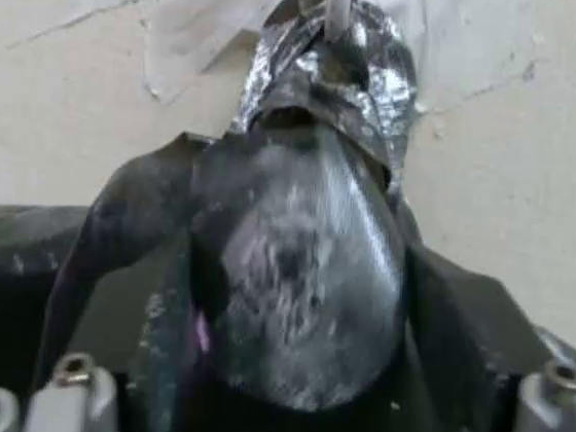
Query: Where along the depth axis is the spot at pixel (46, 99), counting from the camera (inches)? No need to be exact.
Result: Maybe 8in.
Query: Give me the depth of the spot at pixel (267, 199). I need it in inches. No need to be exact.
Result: Approximately 5in.
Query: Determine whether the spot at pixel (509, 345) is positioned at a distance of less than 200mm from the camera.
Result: yes
